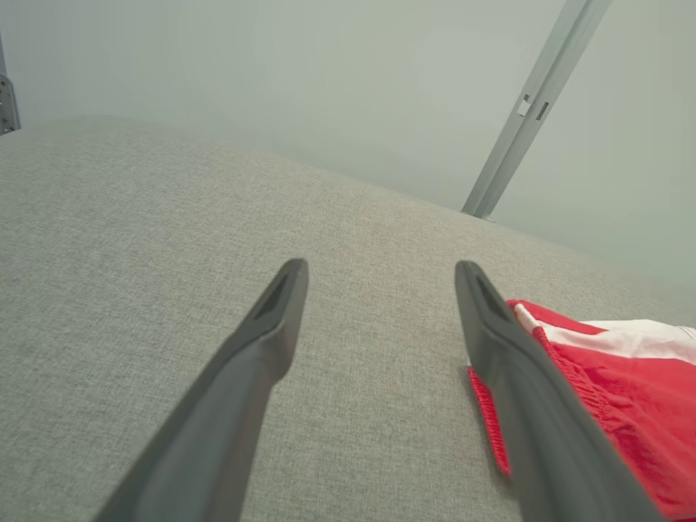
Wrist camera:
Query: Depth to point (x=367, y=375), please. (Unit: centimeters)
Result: ~22.7 cm
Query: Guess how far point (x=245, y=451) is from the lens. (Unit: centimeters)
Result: ~6.8 cm
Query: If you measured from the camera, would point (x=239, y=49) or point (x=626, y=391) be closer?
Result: point (x=626, y=391)
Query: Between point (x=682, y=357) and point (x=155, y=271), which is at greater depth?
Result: point (x=682, y=357)
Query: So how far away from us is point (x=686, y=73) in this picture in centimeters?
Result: ~60.2 cm
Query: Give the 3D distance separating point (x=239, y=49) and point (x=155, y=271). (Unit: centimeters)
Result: ~57.1 cm
